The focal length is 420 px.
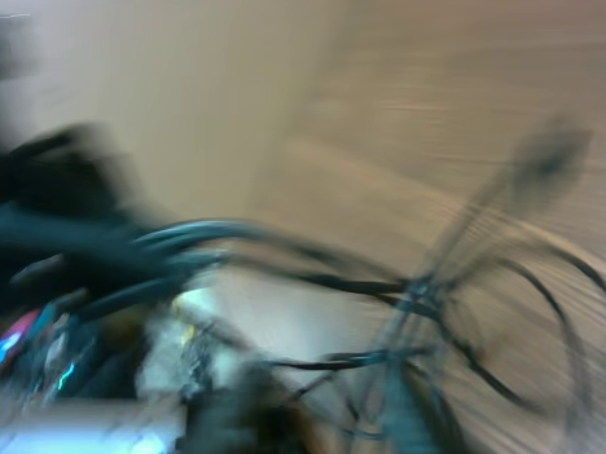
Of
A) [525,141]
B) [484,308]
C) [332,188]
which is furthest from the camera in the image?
[332,188]

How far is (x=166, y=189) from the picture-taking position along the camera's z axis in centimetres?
96.0

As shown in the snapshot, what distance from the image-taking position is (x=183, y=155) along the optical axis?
948mm

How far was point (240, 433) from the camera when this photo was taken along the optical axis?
0.216 ft

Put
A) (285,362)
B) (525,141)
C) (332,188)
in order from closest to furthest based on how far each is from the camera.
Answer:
(525,141), (285,362), (332,188)

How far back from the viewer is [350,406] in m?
0.510

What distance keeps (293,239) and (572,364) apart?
526 millimetres

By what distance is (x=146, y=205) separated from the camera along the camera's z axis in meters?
0.957

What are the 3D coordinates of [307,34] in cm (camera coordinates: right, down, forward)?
(1.2, -44.0, 95.6)

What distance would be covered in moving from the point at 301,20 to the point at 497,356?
0.831m

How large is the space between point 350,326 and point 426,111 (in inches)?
13.08

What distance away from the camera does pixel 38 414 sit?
1.397ft

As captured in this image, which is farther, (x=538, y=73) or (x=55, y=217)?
(x=538, y=73)

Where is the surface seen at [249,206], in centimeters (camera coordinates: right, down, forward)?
(-12.6, -5.0, 102.5)

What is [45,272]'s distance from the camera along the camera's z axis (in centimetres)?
18.1

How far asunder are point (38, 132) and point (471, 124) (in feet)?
2.587

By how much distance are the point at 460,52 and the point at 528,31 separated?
0.109 metres

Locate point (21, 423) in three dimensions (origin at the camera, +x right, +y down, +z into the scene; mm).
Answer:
(-263, 185, 416)

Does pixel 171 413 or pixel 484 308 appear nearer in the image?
pixel 484 308

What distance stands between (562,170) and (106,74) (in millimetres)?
816

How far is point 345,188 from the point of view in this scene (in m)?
0.710

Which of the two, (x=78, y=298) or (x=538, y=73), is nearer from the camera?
(x=78, y=298)

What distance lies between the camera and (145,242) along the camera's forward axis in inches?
6.82
